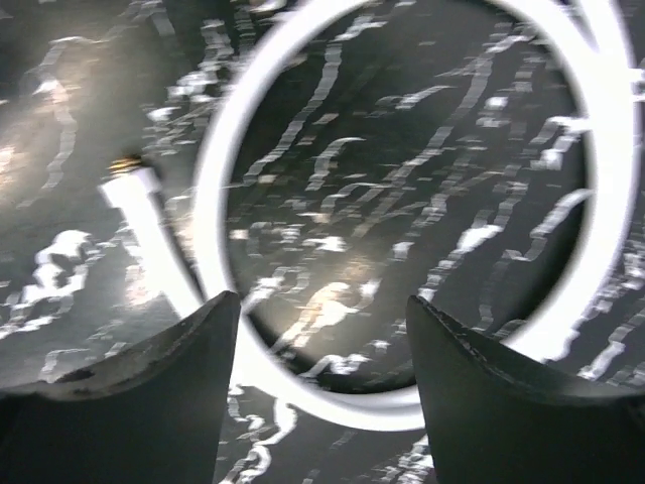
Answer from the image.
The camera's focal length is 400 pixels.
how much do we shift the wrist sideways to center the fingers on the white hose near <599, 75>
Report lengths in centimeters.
right by 17.3
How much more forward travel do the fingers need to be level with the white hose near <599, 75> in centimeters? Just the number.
15.7
